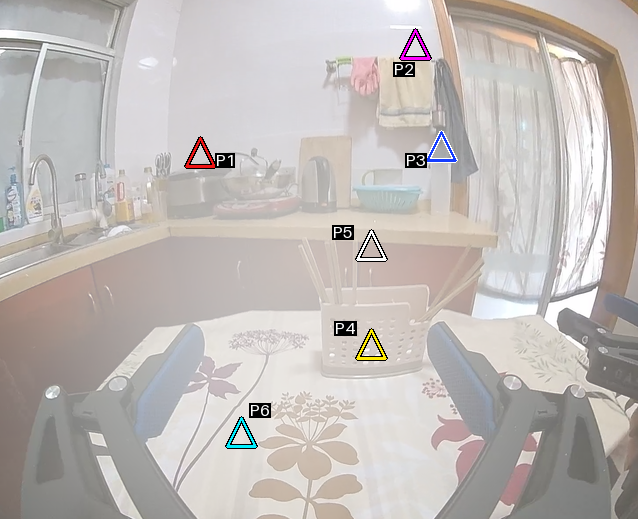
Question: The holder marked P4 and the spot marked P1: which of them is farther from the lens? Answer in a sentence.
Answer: Measured from the camera, the farther of the holder marked P4 and the spot marked P1 is the spot marked P1.

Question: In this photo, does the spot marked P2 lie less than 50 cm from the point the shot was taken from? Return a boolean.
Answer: false

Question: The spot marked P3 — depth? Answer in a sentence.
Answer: The spot marked P3 appears at a camera distance of 102.9 cm.

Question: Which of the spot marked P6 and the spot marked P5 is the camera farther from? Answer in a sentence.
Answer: Of the spot marked P6 and the spot marked P5, the more distant from the viewpoint is the spot marked P5.

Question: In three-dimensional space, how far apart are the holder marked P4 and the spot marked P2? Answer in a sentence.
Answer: Going straight from the holder marked P4 to the spot marked P2 covers 139.0 cm.

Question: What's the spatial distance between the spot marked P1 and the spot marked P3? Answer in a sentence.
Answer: The distance separating the spot marked P1 and the spot marked P3 is roughly 131.7 cm.

